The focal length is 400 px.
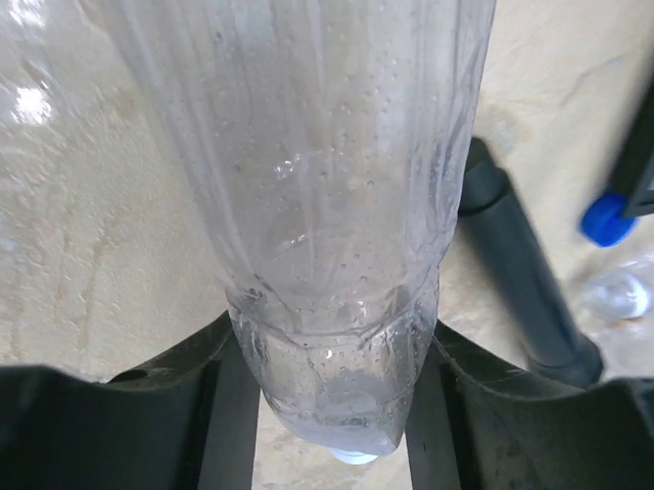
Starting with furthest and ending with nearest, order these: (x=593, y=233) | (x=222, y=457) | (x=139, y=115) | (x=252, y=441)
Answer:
(x=593, y=233) > (x=139, y=115) > (x=252, y=441) > (x=222, y=457)

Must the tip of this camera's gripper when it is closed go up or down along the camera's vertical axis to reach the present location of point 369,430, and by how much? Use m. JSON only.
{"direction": "down", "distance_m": 0.032}

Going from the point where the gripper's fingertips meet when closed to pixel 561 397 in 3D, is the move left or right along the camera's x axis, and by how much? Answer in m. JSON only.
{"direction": "right", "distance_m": 0.026}

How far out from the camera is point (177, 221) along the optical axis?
159mm

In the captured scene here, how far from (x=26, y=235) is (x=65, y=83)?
59mm

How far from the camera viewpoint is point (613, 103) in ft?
0.635

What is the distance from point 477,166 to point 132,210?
0.135 m

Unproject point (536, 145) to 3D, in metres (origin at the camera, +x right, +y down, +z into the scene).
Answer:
(0.098, -0.051, 0.194)

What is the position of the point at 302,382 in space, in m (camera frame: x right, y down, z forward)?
(-0.008, 0.033, 0.102)

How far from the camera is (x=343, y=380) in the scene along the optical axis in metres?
0.101

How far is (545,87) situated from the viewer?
176 millimetres

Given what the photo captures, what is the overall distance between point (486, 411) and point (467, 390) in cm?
1.1

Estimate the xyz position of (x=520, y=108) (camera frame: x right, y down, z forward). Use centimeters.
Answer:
(8.3, -6.4, 17.9)

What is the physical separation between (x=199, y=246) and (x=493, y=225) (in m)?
0.126

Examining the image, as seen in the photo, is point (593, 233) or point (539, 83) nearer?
point (539, 83)

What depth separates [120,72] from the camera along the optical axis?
4.91 inches

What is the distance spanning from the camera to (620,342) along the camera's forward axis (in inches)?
13.60

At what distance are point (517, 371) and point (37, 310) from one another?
0.179 m

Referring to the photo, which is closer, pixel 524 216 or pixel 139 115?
pixel 139 115

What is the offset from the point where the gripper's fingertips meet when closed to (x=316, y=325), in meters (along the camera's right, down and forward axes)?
(-0.003, 0.000, -0.051)

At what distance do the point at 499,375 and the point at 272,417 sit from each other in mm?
214

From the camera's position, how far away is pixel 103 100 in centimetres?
12.8

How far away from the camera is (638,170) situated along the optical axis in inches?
7.92

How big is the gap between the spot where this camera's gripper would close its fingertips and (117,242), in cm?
8.7

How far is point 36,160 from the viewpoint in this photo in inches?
5.17

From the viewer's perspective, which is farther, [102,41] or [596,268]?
[596,268]

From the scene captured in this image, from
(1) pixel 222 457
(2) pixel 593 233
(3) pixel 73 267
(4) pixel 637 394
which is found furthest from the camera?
(2) pixel 593 233
